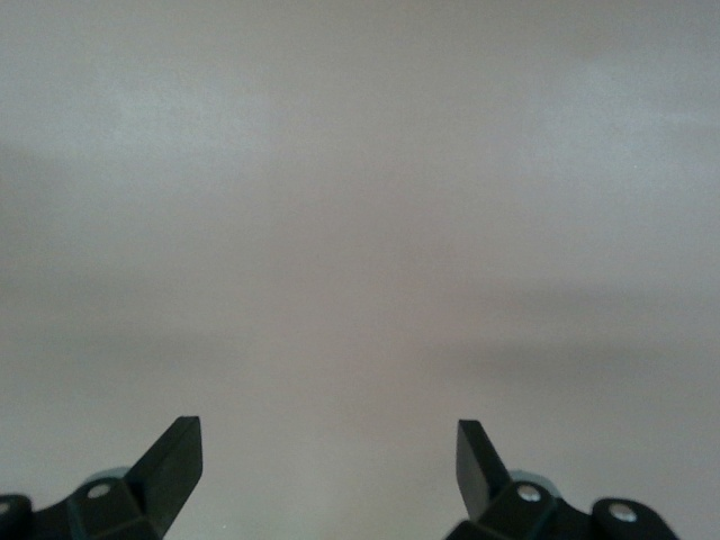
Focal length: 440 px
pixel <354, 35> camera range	48.9cm
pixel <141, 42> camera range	49.7cm
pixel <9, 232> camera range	53.9cm
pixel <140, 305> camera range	55.2cm
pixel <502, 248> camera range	52.6cm
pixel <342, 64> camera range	49.5cm
